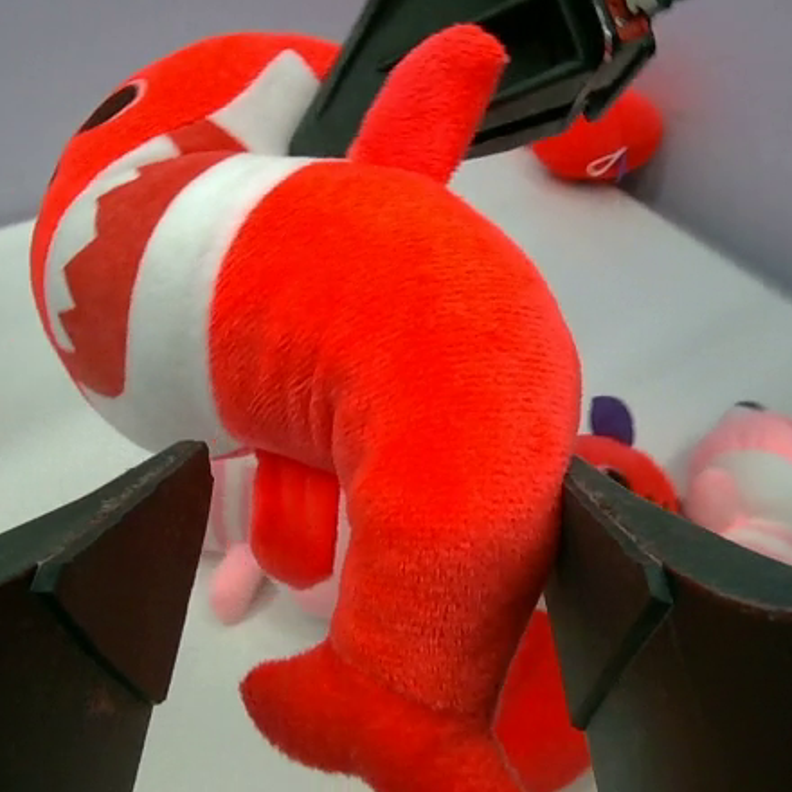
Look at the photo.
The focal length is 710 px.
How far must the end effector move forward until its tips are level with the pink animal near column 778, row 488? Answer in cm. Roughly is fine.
11
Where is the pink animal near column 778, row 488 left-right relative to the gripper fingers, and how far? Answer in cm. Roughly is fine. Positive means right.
22
